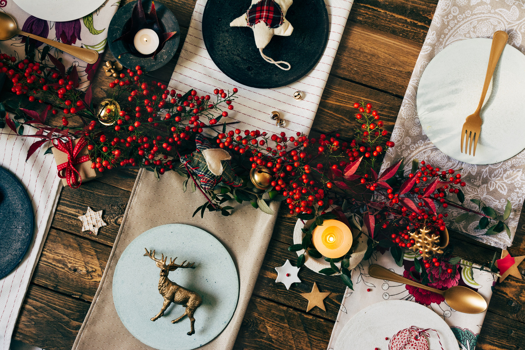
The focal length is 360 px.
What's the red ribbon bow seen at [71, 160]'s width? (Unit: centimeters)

About 5.5 cm.

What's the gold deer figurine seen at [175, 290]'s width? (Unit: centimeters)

About 10.4 cm.

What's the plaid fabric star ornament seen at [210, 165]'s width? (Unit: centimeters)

About 8.0 cm.

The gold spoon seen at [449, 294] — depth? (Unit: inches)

About 24.2 in.

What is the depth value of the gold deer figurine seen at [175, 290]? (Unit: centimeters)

About 57.9 cm.

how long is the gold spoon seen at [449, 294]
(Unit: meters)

About 0.208 m.

